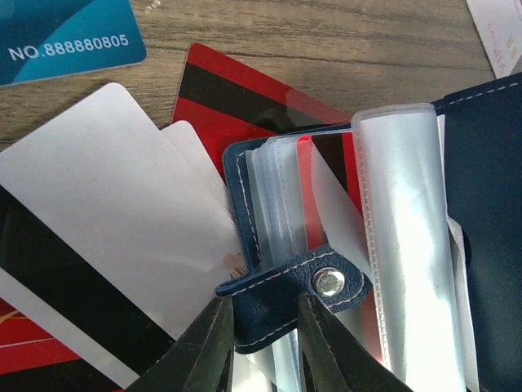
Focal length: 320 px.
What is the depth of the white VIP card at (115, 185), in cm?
8.8
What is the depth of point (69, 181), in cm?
8.1
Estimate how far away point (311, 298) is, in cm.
8.7
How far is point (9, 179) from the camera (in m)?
0.07
